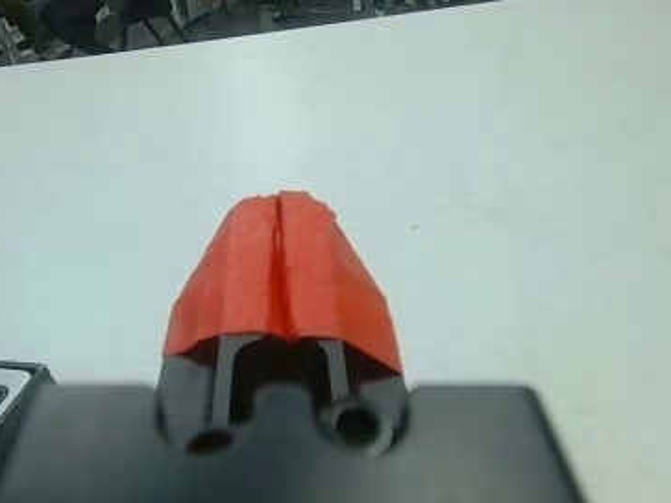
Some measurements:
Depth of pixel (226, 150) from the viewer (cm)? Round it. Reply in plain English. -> Pixel (226, 150) appears at a camera distance of 39 centimetres.
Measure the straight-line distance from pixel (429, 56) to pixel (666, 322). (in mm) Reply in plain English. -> The vector from pixel (429, 56) to pixel (666, 322) has a length of 356 millimetres.
